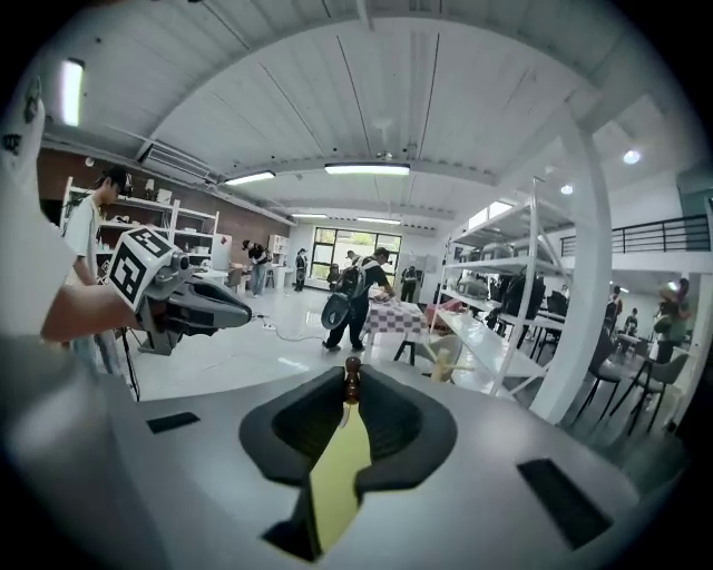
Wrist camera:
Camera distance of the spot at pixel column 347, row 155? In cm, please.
228.5 centimetres
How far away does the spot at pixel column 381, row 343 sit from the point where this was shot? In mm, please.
2728 millimetres
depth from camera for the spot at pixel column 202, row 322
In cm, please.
17.6 centimetres
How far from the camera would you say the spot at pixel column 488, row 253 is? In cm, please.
160.5 centimetres
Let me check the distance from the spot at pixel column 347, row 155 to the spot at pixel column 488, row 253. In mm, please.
2432 millimetres
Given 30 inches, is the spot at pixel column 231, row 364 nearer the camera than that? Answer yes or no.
no
